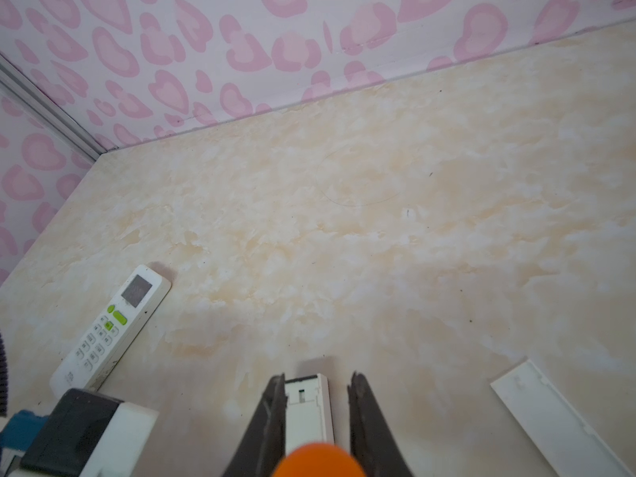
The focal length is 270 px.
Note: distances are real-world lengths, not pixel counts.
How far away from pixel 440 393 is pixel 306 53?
16.79 inches

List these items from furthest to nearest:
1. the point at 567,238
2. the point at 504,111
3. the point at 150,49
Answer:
the point at 150,49 → the point at 504,111 → the point at 567,238

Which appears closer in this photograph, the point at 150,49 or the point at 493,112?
the point at 493,112

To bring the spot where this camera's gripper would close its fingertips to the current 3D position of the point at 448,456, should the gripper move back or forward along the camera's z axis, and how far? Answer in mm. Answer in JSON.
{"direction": "forward", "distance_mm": 65}

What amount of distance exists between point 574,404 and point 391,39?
40.4 centimetres

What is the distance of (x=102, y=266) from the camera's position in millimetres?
370

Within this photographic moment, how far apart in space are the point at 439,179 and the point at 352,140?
121 millimetres

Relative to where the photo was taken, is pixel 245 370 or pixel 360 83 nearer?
pixel 245 370

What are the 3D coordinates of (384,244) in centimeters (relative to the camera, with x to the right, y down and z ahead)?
(6.1, 0.5, 24.4)

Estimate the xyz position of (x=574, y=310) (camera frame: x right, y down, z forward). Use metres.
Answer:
(0.167, 0.044, 0.175)

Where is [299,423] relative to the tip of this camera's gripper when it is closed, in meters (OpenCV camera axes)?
(-0.010, 0.061, 0.077)

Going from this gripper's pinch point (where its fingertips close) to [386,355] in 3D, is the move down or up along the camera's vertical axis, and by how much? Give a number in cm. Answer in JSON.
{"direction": "down", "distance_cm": 3.0}

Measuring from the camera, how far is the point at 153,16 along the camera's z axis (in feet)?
1.281

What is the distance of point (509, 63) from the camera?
1.024 feet

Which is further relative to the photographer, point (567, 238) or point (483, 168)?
point (483, 168)

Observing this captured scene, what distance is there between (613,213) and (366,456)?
10.00 inches

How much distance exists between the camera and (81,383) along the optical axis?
0.837ft

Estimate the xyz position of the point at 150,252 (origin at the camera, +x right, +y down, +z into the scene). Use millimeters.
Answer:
(-224, 17, 353)

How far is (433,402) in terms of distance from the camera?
6.85 inches

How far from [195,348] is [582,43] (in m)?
0.500

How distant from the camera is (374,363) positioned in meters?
0.197

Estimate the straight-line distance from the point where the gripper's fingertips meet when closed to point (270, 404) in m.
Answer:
0.022

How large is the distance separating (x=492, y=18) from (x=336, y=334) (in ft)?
1.303

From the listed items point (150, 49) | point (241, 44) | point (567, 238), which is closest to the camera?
point (567, 238)

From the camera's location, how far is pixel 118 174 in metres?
0.507

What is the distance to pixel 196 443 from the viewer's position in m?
0.209

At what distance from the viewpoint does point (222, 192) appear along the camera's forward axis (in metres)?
0.366
